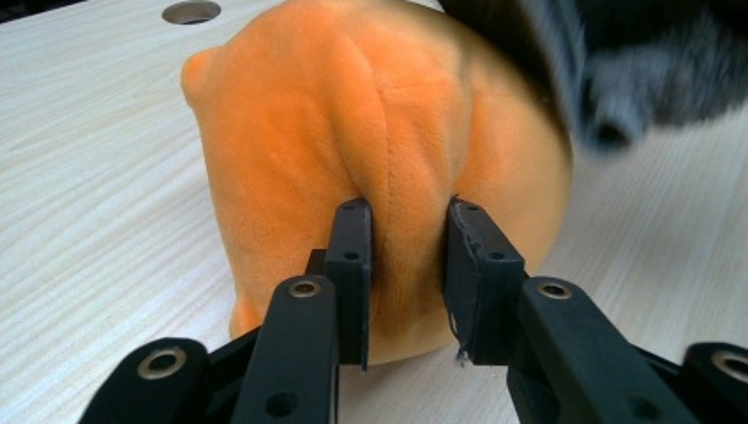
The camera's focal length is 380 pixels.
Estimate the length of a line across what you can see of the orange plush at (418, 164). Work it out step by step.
Physical size ~ 11.2 cm
Edge pixels: (215, 205), (563, 136)
Size in pixels = sqrt((563 - 215)**2 + (205 - 136)**2) = 355 px
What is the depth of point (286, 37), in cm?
9.3
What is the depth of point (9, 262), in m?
0.172
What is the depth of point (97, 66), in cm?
27.7
